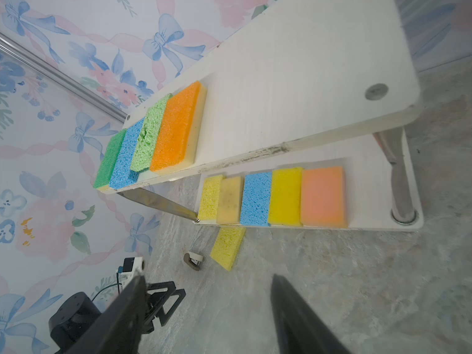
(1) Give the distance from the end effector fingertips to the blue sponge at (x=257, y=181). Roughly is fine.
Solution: 431 mm
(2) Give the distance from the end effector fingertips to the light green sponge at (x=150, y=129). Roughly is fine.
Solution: 284 mm
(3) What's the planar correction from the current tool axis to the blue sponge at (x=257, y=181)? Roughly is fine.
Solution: right: 126 mm and down: 168 mm
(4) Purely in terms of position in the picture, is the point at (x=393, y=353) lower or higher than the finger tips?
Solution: lower
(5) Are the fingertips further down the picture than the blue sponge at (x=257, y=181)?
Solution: yes
